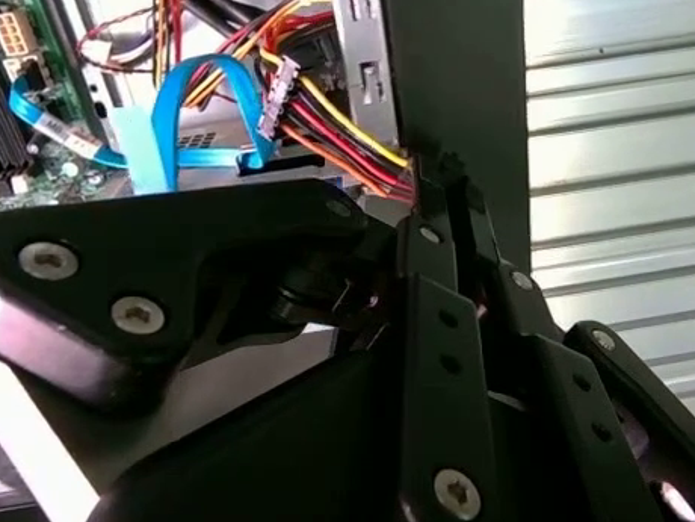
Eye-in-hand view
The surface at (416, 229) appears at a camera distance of 0.121 m.
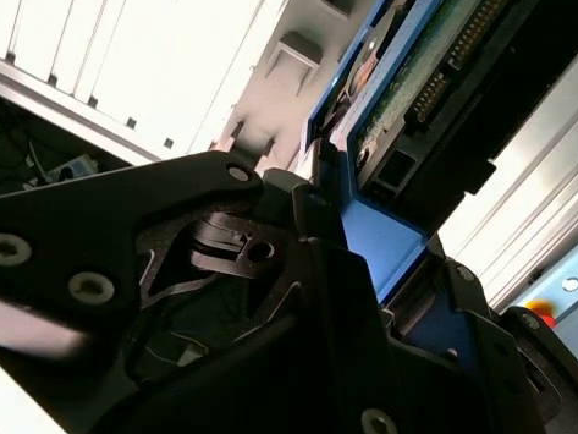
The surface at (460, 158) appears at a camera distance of 0.123 m.
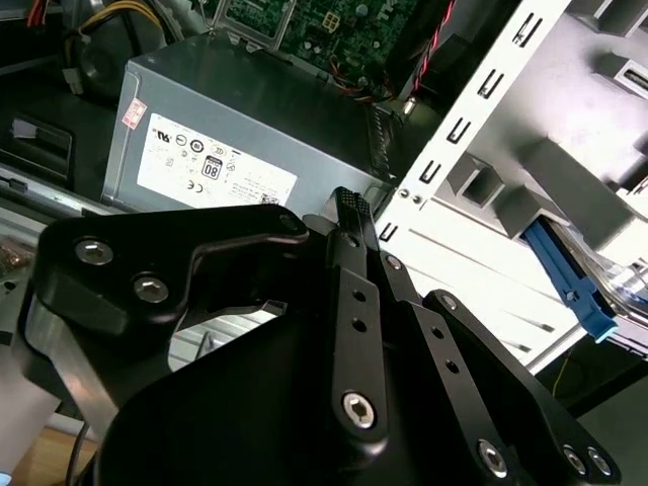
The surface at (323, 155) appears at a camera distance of 0.201 m.
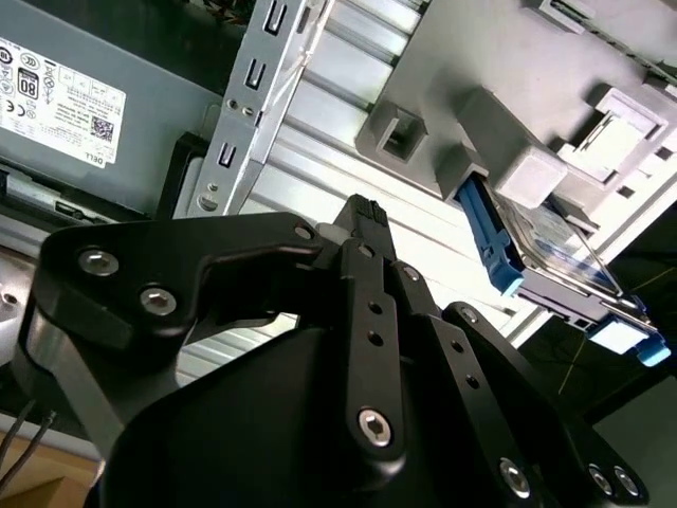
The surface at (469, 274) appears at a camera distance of 0.424 m.
